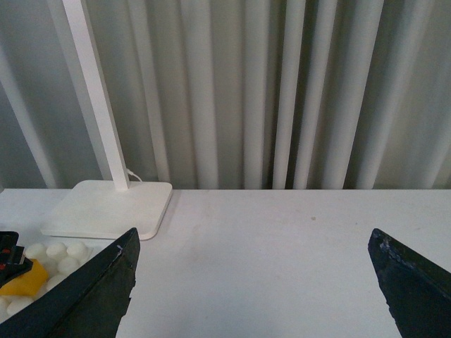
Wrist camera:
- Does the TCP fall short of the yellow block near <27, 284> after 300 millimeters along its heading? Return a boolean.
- False
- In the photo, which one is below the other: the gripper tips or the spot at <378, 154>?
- The gripper tips
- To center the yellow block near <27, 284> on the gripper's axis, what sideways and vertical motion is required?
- 254 millimeters left, 223 millimeters down
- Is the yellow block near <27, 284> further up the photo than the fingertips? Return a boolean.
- False
